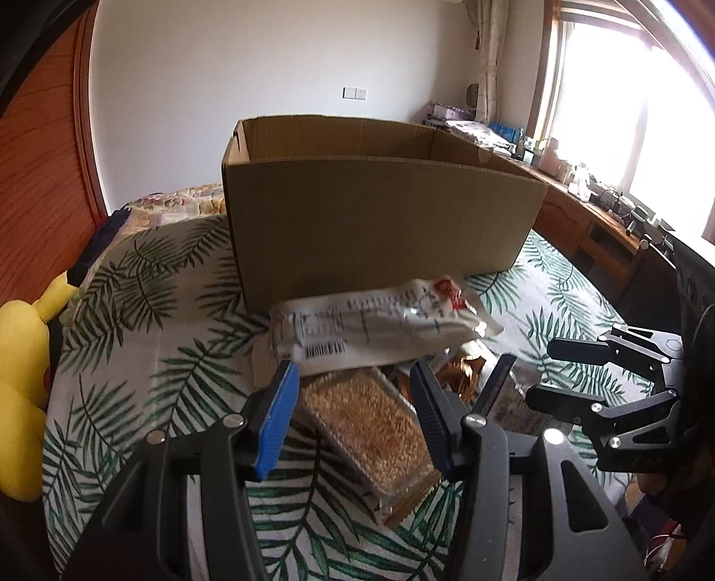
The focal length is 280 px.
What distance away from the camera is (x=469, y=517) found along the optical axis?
41 mm

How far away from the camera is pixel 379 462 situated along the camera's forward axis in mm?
123

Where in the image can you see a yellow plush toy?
(23, 380)

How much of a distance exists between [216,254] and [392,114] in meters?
2.073

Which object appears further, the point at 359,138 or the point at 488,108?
the point at 488,108

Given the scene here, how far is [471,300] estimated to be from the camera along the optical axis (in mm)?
197

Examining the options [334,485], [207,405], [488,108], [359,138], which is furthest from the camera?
[488,108]

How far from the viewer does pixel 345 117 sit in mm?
324

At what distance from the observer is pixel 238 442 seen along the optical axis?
68mm

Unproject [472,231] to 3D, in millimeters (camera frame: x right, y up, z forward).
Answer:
(105, 60, 228)

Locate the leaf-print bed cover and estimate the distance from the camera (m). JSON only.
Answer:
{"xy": [134, 313], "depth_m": 0.191}

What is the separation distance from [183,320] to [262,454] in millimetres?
176

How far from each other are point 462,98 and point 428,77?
1.274 ft

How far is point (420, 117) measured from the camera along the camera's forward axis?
184.1 cm

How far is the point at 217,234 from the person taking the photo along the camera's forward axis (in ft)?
0.960

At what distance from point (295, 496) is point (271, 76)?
2.028 m

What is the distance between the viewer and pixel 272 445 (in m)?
0.076

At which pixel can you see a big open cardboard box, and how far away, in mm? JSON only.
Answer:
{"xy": [380, 224], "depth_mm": 189}

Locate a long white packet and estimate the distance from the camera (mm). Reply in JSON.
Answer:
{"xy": [380, 322], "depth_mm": 175}

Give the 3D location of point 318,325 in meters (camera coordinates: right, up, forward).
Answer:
(-0.024, -0.019, 0.178)

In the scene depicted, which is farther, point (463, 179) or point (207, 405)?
point (463, 179)
